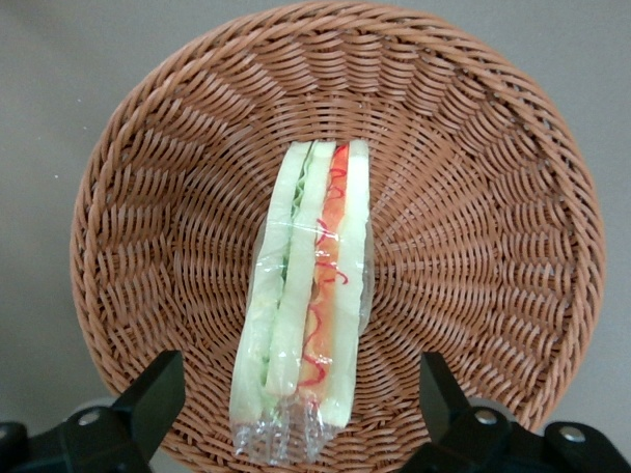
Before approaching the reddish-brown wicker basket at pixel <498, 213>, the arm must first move 117 millimetres right and 47 millimetres up.
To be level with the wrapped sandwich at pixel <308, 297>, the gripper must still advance 15 millimetres.
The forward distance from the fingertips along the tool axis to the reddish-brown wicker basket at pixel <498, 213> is 102 millimetres.
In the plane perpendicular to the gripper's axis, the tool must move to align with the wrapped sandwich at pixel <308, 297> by 1 millimetre right and 21 millimetres up.
